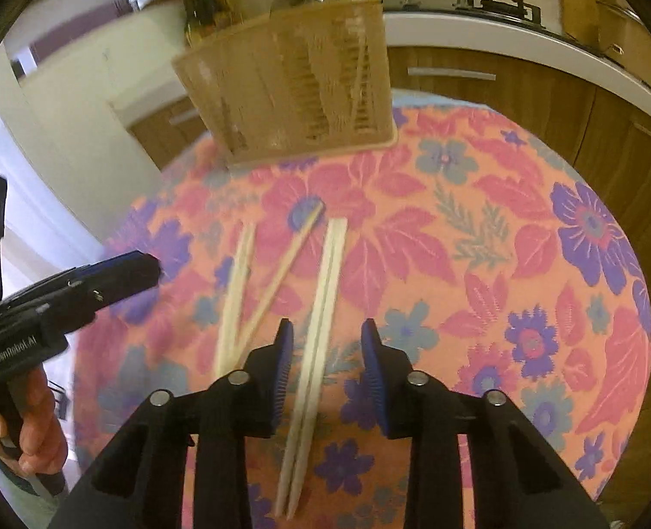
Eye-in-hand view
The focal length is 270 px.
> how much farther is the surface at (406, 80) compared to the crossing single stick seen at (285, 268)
150 mm
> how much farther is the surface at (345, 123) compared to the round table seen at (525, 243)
63 mm
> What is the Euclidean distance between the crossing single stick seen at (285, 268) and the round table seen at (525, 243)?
176 mm
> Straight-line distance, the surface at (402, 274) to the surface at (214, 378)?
141 mm
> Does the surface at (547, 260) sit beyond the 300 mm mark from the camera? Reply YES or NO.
NO
